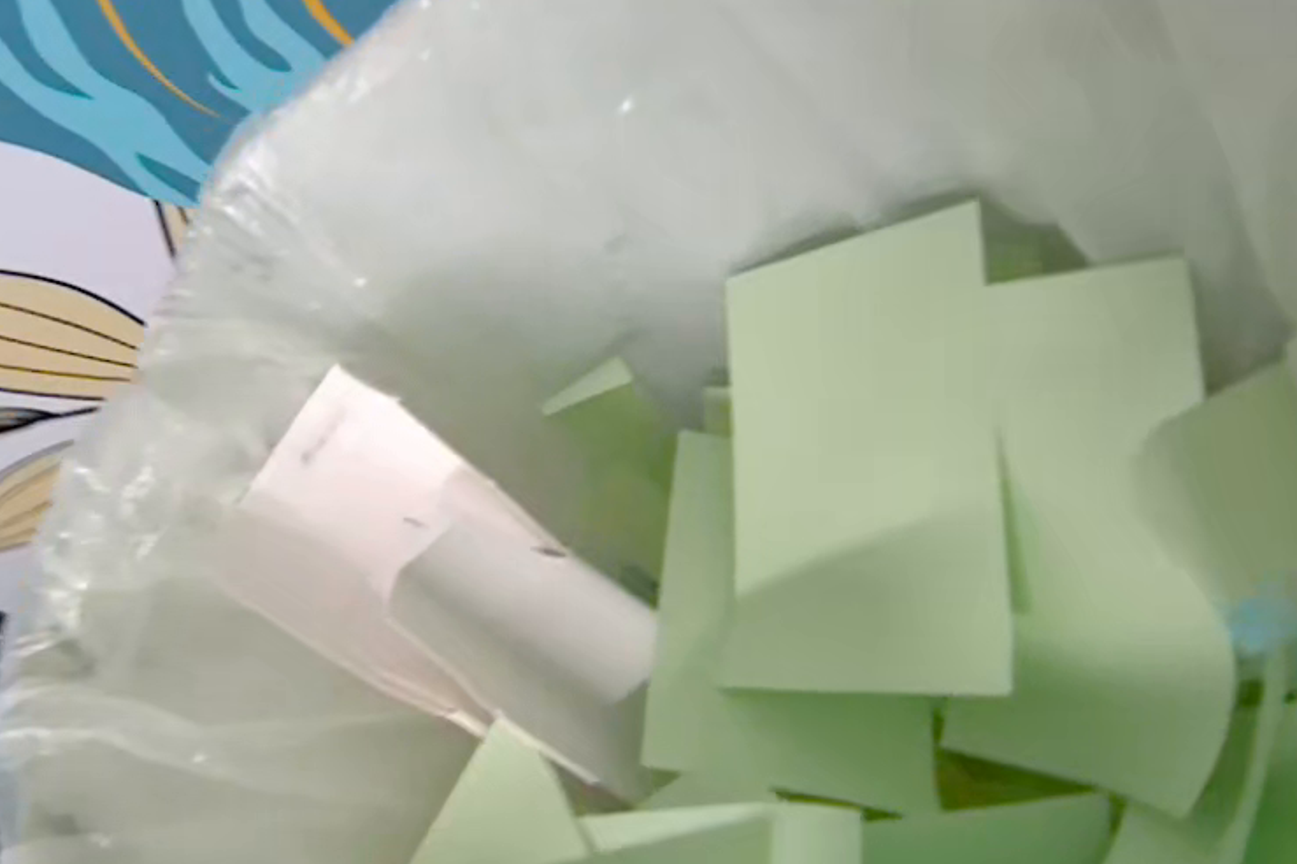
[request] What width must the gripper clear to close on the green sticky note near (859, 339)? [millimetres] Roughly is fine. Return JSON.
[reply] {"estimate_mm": 47}
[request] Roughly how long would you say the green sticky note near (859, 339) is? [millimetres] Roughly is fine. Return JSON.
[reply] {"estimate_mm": 74}
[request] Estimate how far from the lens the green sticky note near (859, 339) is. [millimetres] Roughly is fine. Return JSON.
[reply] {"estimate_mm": 209}
